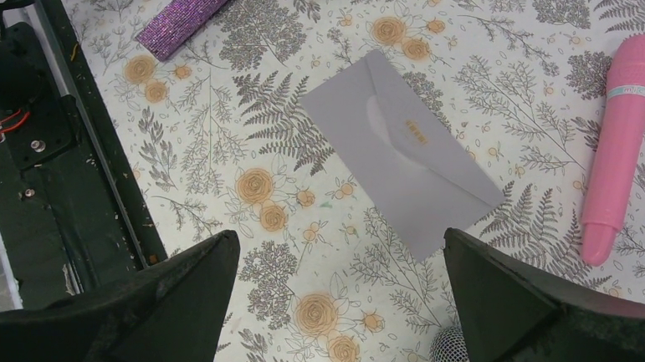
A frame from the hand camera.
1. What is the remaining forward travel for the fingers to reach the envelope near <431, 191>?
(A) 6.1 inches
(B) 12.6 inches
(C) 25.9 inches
A
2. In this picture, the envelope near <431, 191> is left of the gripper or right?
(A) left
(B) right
B
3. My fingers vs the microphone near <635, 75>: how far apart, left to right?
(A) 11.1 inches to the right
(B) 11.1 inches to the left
A
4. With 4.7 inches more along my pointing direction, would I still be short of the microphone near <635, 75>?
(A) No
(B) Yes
B
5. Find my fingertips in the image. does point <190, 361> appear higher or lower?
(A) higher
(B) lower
B
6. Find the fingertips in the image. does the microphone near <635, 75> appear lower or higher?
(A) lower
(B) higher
B
